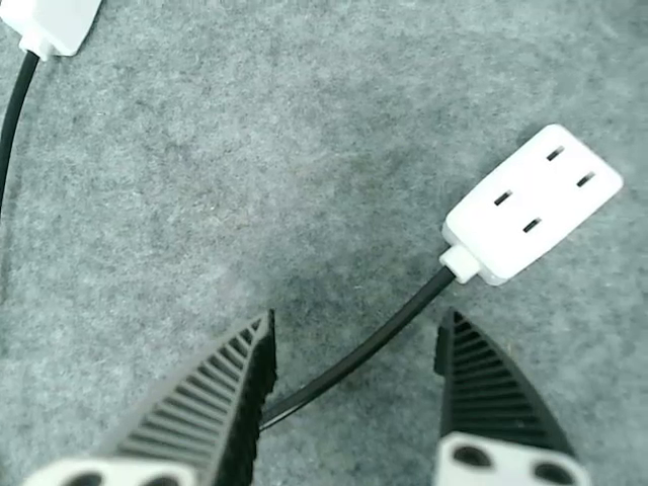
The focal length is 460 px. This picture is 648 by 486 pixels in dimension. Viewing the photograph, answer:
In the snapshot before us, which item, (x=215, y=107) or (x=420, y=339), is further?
(x=215, y=107)

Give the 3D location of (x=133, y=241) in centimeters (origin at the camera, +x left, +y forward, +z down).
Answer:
(7.6, 18.5, -0.1)

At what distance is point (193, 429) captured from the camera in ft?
0.278

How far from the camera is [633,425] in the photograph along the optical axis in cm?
14.2

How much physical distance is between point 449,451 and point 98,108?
20.1 cm

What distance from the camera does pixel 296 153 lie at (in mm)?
185

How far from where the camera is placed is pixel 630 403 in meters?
0.144

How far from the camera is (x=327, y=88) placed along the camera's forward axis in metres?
0.191

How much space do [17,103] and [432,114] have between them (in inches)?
6.96

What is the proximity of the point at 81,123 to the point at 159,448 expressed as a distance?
17.2cm

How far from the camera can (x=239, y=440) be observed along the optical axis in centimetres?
8.9

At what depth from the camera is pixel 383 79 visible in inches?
7.39

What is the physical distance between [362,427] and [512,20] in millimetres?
168

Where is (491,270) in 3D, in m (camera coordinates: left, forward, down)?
(-0.053, 0.144, 0.009)

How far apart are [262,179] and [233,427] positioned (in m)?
0.115

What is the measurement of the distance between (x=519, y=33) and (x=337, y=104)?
0.078 meters

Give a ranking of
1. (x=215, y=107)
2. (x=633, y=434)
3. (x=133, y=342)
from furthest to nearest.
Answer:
(x=215, y=107) > (x=133, y=342) > (x=633, y=434)

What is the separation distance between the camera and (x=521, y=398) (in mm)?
91

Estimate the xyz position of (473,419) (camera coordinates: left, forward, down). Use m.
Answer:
(-0.029, 0.087, 0.034)

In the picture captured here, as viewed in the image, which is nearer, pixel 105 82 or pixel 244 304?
pixel 244 304

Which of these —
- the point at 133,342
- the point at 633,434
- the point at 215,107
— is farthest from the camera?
the point at 215,107

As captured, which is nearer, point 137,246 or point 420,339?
point 420,339

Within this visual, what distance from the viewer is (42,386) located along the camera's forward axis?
175 mm
